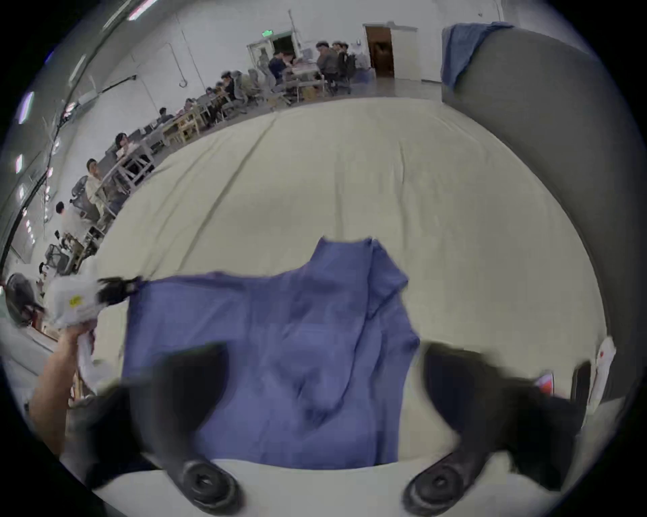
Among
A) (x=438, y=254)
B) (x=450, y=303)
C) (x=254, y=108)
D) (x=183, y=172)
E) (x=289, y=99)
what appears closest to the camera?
(x=450, y=303)

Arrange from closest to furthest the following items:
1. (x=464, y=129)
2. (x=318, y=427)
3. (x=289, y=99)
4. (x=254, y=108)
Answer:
1. (x=318, y=427)
2. (x=464, y=129)
3. (x=289, y=99)
4. (x=254, y=108)

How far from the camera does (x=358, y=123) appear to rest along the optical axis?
53.8 cm

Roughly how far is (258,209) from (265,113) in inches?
152.70

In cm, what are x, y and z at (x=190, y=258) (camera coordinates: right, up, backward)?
(-26.3, 0.0, -32.3)

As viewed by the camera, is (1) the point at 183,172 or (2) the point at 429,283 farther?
(1) the point at 183,172

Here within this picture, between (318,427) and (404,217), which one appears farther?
(404,217)

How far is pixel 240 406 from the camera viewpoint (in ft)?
0.554

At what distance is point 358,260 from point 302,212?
144mm

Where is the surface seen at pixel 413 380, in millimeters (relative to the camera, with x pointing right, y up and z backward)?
(97, -131, -165)

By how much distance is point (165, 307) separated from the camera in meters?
0.270

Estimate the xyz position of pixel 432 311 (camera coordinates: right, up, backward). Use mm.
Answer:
(131, -63, -201)

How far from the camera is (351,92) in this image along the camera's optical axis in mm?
2990

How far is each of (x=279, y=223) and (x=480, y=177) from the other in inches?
17.66

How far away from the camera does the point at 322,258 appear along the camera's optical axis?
0.260m

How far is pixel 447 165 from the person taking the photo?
345 millimetres

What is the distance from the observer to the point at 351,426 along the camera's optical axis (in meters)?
0.140

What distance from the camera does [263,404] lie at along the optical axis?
167 mm

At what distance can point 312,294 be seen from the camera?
0.767 ft

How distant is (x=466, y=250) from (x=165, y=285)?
21.12 inches

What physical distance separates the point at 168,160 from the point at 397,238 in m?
1.485

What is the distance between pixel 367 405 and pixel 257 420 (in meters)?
0.123

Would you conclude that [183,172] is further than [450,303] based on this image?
Yes
